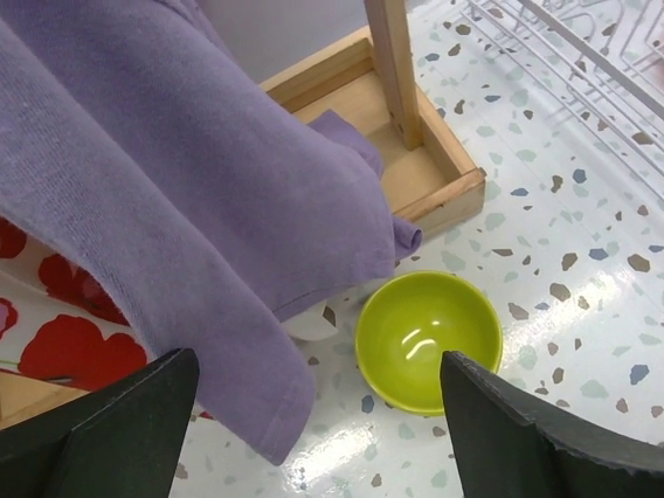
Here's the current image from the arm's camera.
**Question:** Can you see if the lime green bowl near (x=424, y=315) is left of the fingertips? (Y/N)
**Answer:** N

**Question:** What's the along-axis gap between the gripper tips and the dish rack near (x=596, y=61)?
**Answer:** approx. 27.5cm

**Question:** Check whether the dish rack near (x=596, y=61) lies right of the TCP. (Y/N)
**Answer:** Y

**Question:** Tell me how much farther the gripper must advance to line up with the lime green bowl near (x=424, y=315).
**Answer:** approx. 15.7cm

